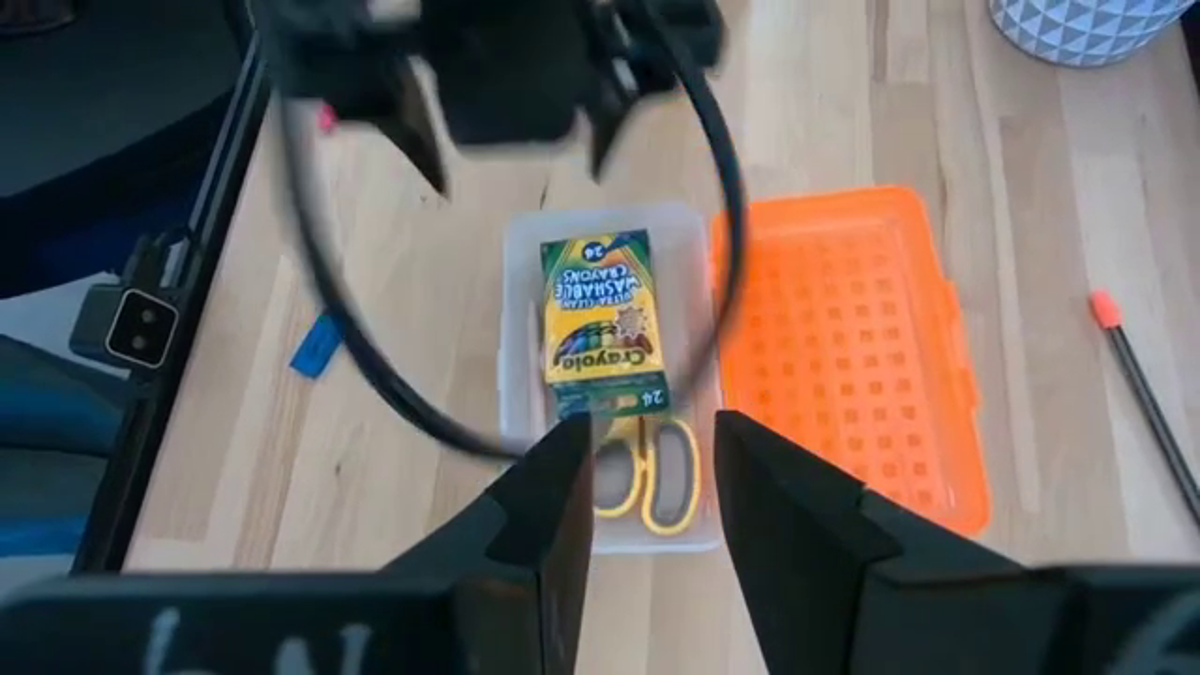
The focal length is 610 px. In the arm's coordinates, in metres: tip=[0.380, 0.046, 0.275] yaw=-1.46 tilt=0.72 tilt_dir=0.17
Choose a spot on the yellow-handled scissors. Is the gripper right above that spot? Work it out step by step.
Yellow-handled scissors: at (645, 467)
Where the gripper would land: (638, 526)
Error right in the picture ≈ 0.006 m
Error up in the picture ≈ 0.035 m
Picture right, in the arm's axes = (cos(yaw), sin(yaw)) = (cos(-1.46), sin(-1.46)) = (0.111, -0.994)
Picture up, in the arm's axes = (-sin(yaw), cos(yaw)) = (0.994, 0.111)
Move = error right × picture right + error up × picture up = 0.006 × (0.111, -0.994) + 0.035 × (0.994, 0.111) = (0.035, -0.002) m
Target = tip + move = (0.380, 0.046) + (0.035, -0.002) = (0.415, 0.044) m
Length of the move = √(0.035² + (-0.002)²) = 0.035 m
Lined up (within 0.02 m)? 0.035 ≥ 0.02, so no
